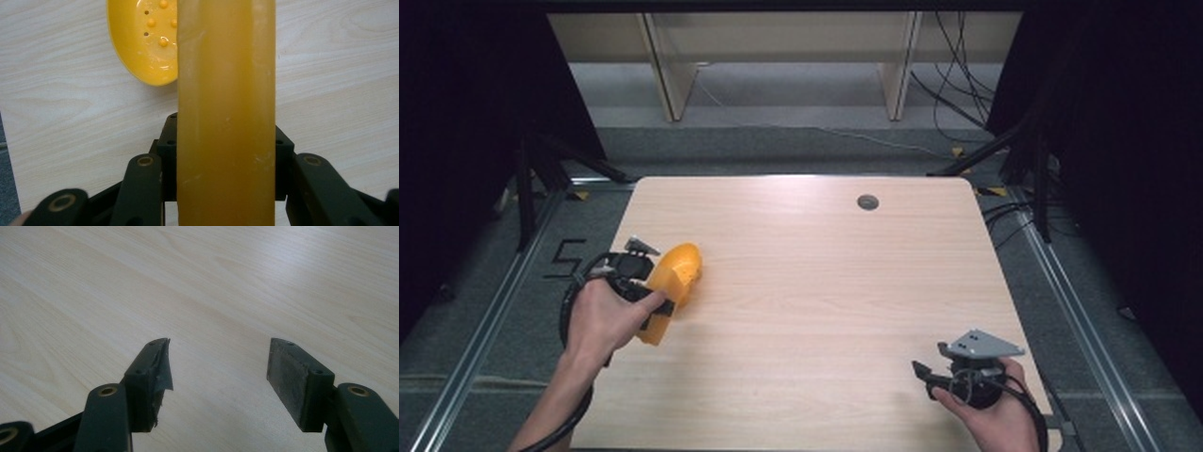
**Question:** What's the range from the camera to the spot at pixel (248, 176) (centimetres)? Just the number.
**Answer:** 6.5

**Question:** Estimate how far from the lens the spot at pixel (369, 102) is. Give it in centimetres. Just the number.
**Answer:** 21.5

**Question:** I'm trying to tell which is farther from the camera, the amber-yellow bar at (226, 113) or the glossy yellow soap dish at (146, 42).
**Answer:** glossy yellow soap dish

**Question:** Of the spot at pixel (199, 115) and the spot at pixel (44, 32), which sits deeper in the scene?
**Answer:** spot at pixel (44, 32)

